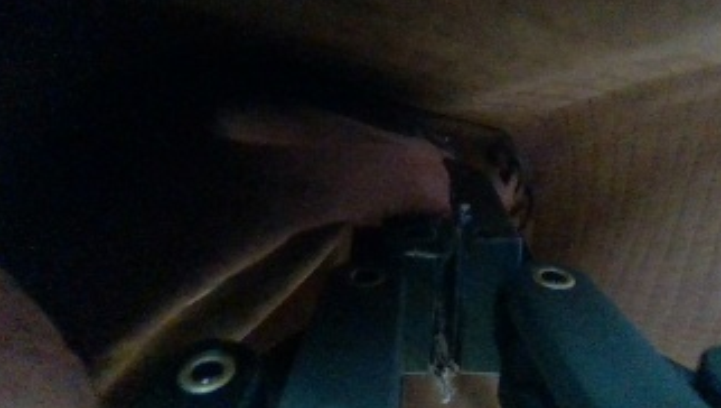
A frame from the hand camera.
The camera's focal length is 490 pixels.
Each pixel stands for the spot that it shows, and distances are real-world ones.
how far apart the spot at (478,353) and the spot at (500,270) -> 0.014 metres
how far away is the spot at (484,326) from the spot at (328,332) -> 0.029 metres
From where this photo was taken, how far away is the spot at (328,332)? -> 0.068 metres
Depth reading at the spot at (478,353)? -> 0.081 metres
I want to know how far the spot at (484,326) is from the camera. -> 0.082 metres
